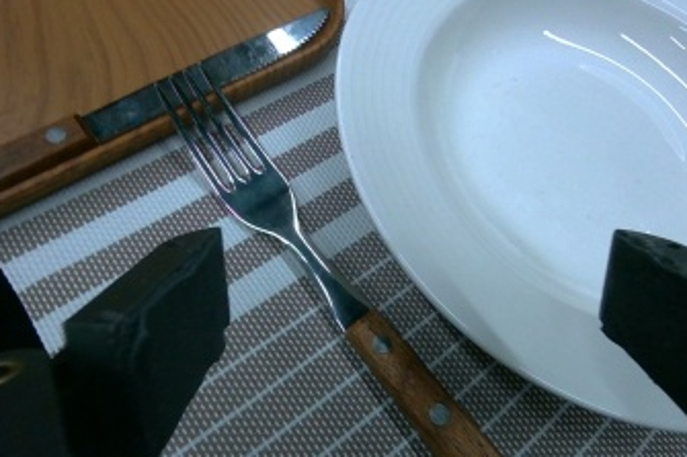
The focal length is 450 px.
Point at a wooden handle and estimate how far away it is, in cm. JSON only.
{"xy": [458, 441], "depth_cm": 13.1}
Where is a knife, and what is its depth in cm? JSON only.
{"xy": [5, 171], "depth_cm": 14.0}
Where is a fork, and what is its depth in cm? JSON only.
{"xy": [234, 164], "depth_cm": 16.5}
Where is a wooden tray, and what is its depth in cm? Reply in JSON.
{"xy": [60, 42], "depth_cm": 17.2}
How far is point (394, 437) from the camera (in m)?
0.14
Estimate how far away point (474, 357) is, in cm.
15.2
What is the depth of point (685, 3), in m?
0.20
